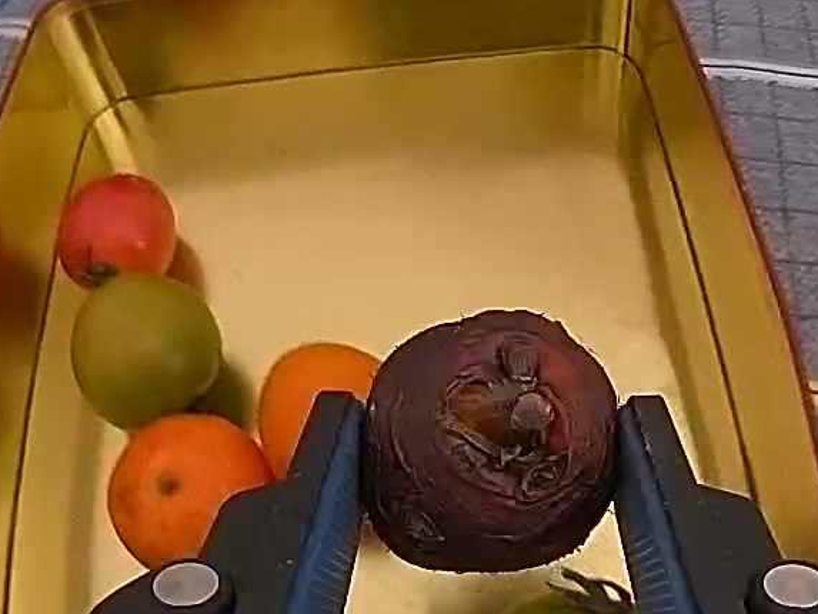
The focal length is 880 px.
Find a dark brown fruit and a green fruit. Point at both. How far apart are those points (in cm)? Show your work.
Dark brown fruit: at (493, 417), depth ≈ 10.1 cm
Green fruit: at (143, 340), depth ≈ 17.8 cm
Difference in the image plane ≈ 7.5 cm
Depth difference = 17.8 − 10.1 = 7.7 cm
Total distance = √(difference in the image plane² + depth difference²) = √(7.5² + 7.7²) = 10.7 cm
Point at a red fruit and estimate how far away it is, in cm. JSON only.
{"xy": [120, 223], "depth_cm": 20.3}
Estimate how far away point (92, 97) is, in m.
0.247
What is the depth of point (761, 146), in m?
0.244
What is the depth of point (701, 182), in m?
0.201
